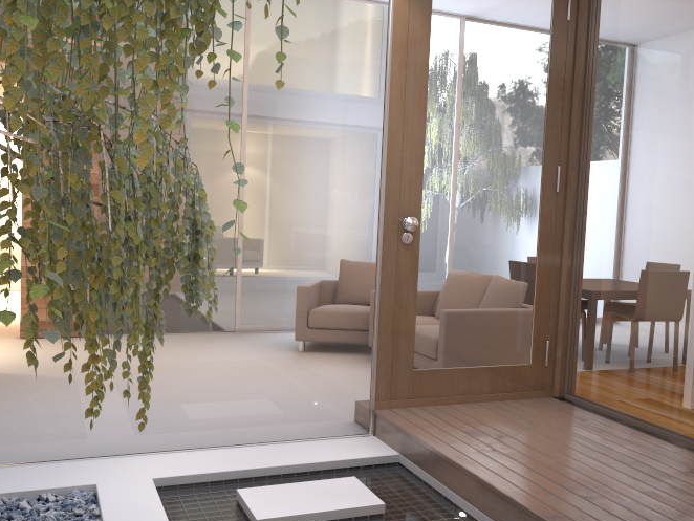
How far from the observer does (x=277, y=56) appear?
155 centimetres

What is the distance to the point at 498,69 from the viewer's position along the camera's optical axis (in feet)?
15.5

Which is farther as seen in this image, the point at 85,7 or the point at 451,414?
the point at 451,414

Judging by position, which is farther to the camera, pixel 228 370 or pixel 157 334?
pixel 228 370

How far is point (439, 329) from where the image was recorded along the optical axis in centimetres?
474

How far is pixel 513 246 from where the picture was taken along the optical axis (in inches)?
190

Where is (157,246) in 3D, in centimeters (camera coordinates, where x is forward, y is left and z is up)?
(236, 45, 3)

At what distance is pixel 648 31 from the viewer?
429cm

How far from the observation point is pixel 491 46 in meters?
4.72

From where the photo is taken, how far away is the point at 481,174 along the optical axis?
4.75m

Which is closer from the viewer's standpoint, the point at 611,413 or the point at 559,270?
the point at 611,413

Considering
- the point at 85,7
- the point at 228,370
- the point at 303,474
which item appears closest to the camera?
the point at 85,7

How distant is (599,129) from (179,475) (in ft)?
8.90

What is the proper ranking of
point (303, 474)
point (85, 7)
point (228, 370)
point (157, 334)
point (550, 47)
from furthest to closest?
point (550, 47)
point (228, 370)
point (303, 474)
point (157, 334)
point (85, 7)

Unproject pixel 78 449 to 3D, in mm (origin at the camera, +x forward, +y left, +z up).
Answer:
(4261, 1144, -846)

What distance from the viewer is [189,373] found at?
438 cm

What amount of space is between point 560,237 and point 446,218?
0.71m

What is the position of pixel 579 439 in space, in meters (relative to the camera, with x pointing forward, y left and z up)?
(3.98, -1.09, -0.84)

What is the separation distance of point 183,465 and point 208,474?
17cm

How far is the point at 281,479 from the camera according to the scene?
4.08 meters

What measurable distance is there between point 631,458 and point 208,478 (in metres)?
1.85

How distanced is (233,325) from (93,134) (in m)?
2.64

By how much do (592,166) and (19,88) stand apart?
3.78 meters
